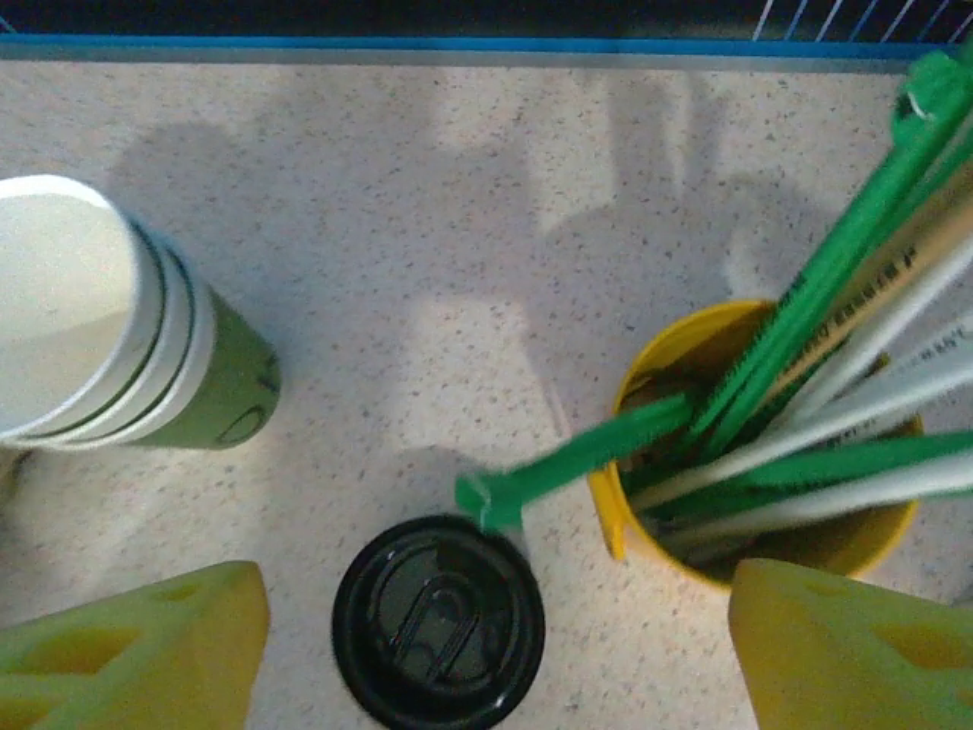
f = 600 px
Question: From the camera's view, which way would the yellow cup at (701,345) have to be slid to move it away from the gripper, left or right?
Answer: right

Question: If the next step is backing off from the yellow cup, which way, right or left in the camera image, should the gripper head?
Answer: left

Question: If the photo is revealed on screen with a downward wipe, which of the round black plastic lid or the yellow cup shows up first?
Answer: the yellow cup

